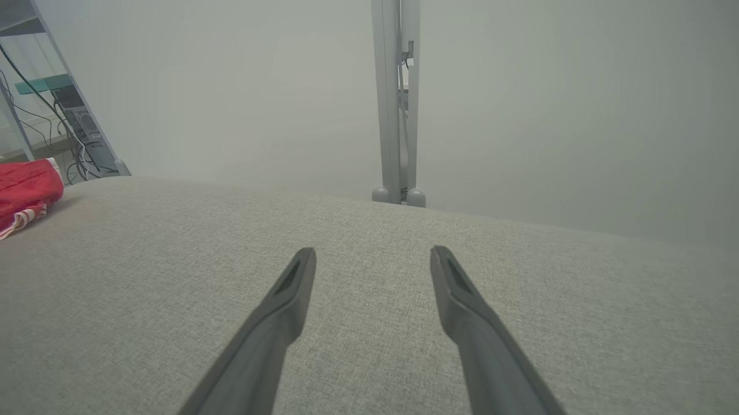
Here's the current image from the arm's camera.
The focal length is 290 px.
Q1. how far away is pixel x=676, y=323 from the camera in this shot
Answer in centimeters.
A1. 16.0

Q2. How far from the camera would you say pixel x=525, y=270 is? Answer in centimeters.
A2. 20.6

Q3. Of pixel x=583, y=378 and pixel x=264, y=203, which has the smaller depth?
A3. pixel x=583, y=378

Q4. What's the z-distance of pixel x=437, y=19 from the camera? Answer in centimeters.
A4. 41.7

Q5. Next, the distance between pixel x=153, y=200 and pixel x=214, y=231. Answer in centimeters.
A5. 15.5

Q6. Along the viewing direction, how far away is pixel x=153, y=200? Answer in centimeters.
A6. 35.6

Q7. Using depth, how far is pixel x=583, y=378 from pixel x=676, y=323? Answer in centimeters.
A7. 8.1

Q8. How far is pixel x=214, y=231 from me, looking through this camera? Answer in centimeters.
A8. 27.2

